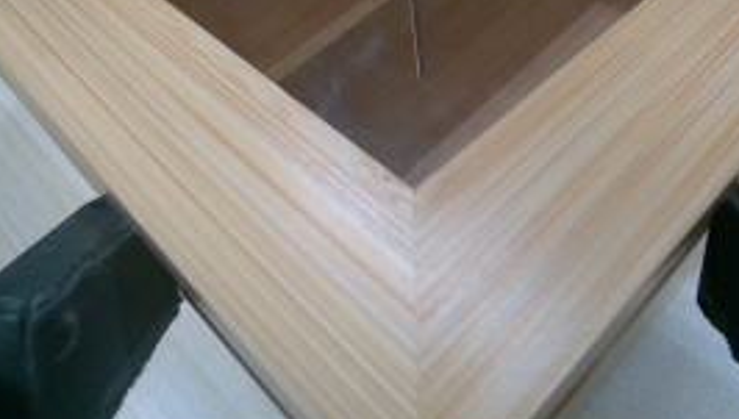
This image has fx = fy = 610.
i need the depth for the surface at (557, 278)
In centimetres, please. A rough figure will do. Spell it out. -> seven centimetres
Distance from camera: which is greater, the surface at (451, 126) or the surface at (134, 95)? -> the surface at (451, 126)
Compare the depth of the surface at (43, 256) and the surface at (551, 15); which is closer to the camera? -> the surface at (43, 256)
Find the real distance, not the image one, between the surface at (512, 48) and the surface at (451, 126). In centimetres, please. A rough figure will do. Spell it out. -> three centimetres
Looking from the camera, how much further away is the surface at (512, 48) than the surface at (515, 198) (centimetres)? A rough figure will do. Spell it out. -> twelve centimetres
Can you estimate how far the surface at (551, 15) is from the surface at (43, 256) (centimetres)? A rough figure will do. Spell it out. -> seventeen centimetres
